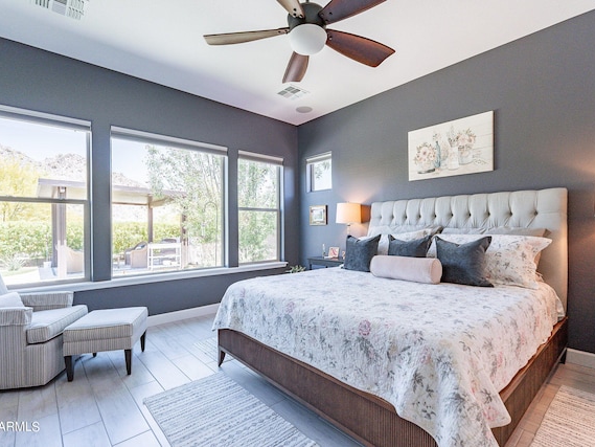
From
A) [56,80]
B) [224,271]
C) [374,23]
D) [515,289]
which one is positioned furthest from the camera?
[224,271]

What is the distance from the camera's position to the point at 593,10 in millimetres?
2472

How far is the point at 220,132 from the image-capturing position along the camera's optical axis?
4.35 meters

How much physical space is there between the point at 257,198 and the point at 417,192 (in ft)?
8.29

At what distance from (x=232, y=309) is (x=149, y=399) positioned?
0.83 m

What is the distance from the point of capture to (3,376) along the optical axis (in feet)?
6.97

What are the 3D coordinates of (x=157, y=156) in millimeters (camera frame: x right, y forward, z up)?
(-1888, 3895, 902)

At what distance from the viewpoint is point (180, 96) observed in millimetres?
3966

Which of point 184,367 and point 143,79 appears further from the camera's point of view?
point 143,79

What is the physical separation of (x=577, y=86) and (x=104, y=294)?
17.1ft

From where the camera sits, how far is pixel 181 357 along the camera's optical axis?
9.00 ft

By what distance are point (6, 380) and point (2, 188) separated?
1.86 m

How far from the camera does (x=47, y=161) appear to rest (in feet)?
10.3

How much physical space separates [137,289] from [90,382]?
4.52 ft

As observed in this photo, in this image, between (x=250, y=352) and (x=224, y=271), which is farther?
(x=224, y=271)

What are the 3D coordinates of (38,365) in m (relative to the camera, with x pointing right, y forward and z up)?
(-1.95, 2.18, -1.07)

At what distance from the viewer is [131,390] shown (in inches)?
86.0

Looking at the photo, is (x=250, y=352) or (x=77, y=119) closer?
(x=250, y=352)

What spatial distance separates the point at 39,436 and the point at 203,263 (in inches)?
105

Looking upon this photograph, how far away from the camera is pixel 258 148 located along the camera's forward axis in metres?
4.80

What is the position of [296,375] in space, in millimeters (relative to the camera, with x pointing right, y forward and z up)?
(-7, 1876, -986)

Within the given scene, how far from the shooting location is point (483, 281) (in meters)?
2.27

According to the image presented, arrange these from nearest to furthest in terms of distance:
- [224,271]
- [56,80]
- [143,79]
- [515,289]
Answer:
1. [515,289]
2. [56,80]
3. [143,79]
4. [224,271]
